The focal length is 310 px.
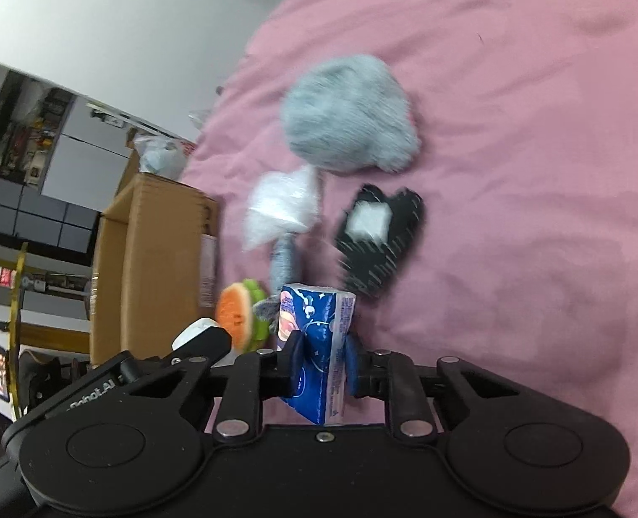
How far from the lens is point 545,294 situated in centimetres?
11.8

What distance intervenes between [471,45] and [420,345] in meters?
0.203

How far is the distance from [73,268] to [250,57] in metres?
3.031

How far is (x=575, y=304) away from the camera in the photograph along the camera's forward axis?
0.351ft

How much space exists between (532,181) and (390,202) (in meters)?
0.080

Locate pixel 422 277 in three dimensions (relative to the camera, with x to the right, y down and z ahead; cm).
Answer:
(5.6, 1.0, 16.4)

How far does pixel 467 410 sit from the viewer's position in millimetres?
60

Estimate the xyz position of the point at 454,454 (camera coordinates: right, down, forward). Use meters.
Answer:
(0.025, 0.036, 0.045)

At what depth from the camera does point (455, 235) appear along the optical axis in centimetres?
15.6

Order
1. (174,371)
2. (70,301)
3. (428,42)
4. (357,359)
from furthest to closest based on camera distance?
(70,301) → (428,42) → (357,359) → (174,371)

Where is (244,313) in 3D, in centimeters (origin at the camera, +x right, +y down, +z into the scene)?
(-5.6, 4.0, 22.9)

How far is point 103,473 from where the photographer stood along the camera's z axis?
0.034 meters

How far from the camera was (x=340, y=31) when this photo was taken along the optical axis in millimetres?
250

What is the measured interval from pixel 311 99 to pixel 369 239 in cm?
9.5

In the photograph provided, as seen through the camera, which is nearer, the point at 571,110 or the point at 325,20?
the point at 571,110

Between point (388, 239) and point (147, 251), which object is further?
point (147, 251)

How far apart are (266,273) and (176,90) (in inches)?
47.19

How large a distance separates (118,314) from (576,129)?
0.474 meters

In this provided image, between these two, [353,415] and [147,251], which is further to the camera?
[147,251]

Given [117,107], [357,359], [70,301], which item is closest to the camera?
[357,359]

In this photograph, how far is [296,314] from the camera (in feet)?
0.477

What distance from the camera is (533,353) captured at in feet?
0.384

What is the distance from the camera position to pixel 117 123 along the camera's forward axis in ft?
3.904
